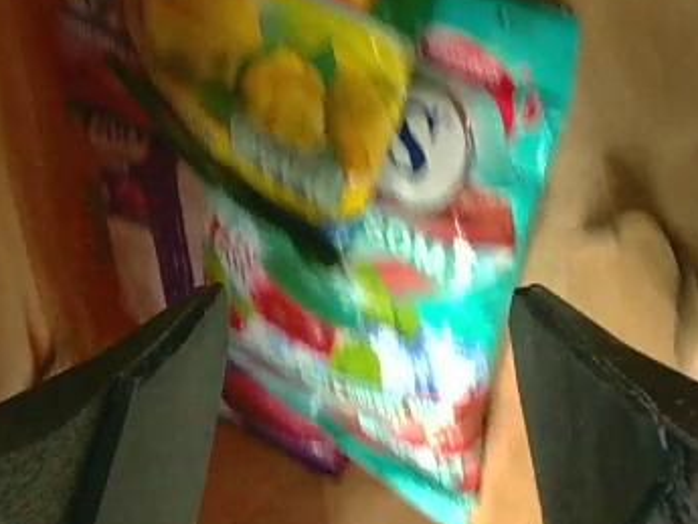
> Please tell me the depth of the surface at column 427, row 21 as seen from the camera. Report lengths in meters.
~0.192 m
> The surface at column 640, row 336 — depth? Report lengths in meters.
~0.165 m
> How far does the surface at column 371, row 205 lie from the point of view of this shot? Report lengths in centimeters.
~22.2 cm
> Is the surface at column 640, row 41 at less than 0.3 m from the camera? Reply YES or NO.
YES
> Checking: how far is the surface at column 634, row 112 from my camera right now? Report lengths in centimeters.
~15.2 cm
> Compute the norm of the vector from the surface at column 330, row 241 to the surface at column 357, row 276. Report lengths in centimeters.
~1.3 cm
